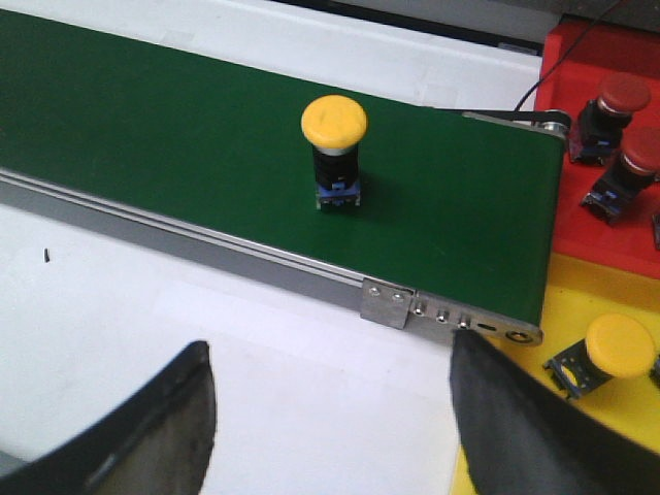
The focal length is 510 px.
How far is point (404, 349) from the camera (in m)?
0.373
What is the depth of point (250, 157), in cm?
37.0
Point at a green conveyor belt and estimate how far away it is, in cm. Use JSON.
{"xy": [189, 138], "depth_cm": 37.9}
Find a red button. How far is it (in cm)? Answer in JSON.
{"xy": [624, 92], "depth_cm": 38.3}
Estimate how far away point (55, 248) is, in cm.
42.0
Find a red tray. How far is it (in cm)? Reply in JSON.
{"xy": [624, 246], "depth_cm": 40.4}
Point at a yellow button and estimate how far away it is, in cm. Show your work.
Position in the image: (620, 344)
Edges: (607, 373), (633, 320)
Span in the image = √((633 − 607)² + (373 − 320)²) = 59 px
Real span ≈ 3.5 cm
Distance from the camera = focal length × real span / span in the image = 510 × 3.5 / 59 = 30.3 cm
